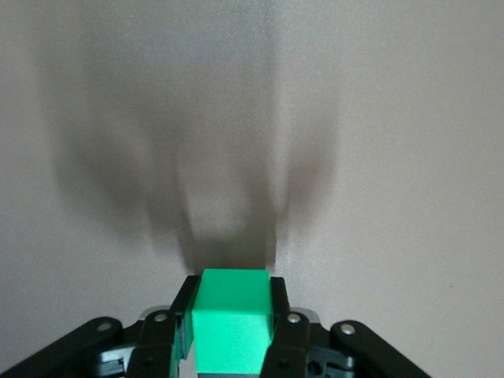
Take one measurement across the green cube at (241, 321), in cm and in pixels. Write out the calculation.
Physical size ≈ 3.2 cm
Edge pixels: (193, 321), (272, 321)
Size in pixels = 272 - 193 = 79 px
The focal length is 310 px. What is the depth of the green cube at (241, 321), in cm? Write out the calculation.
Distance = focal length × physical size / size in pixels = 310 × 3.2 / 79 = 12.6 cm
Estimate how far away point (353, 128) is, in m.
0.15
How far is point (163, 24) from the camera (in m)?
0.13
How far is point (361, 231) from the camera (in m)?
0.16
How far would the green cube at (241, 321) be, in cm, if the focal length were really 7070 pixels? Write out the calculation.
Distance = focal length × physical size / size in pixels = 7070 × 3.2 / 79 = 286.4 cm
